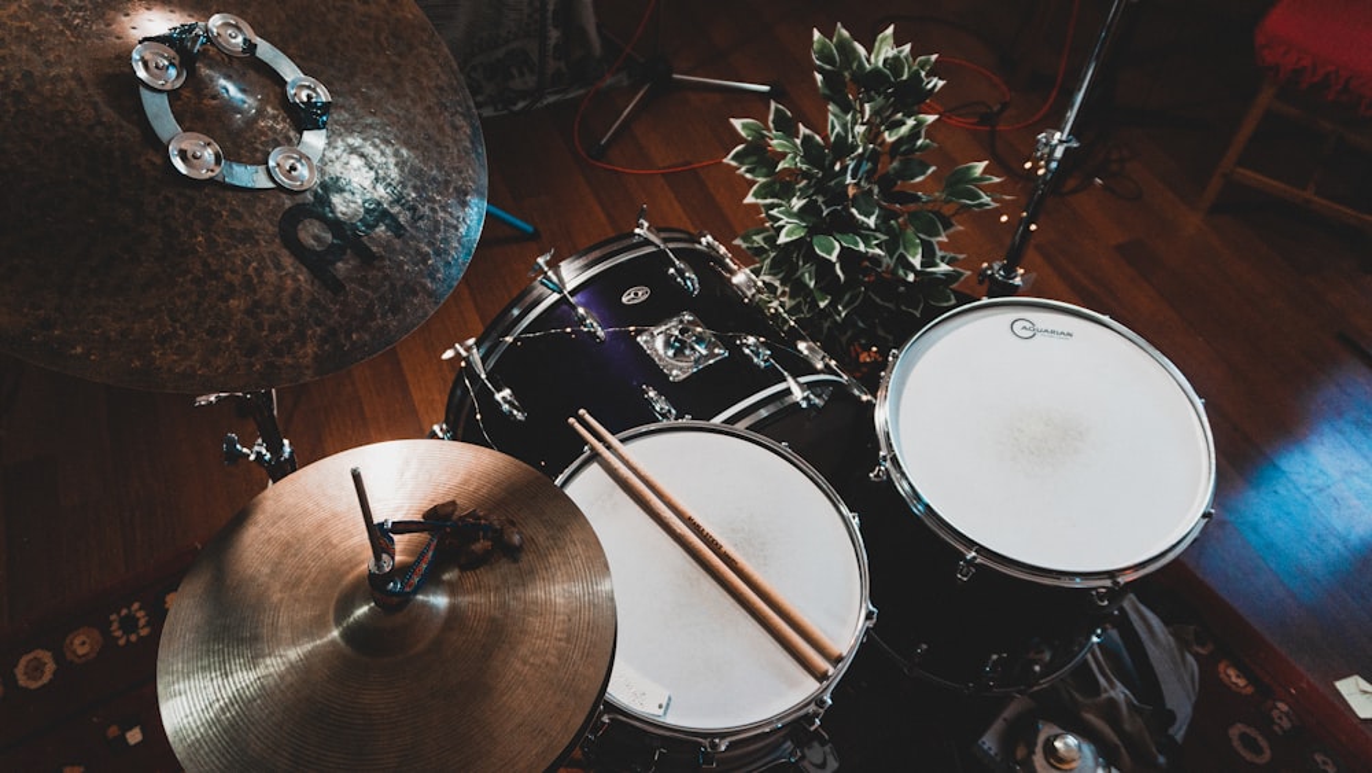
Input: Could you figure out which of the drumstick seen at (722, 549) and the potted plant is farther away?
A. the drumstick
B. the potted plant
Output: B
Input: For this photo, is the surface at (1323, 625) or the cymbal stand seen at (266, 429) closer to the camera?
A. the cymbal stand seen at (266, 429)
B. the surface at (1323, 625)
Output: A
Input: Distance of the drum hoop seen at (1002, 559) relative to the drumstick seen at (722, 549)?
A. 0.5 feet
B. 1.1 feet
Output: B
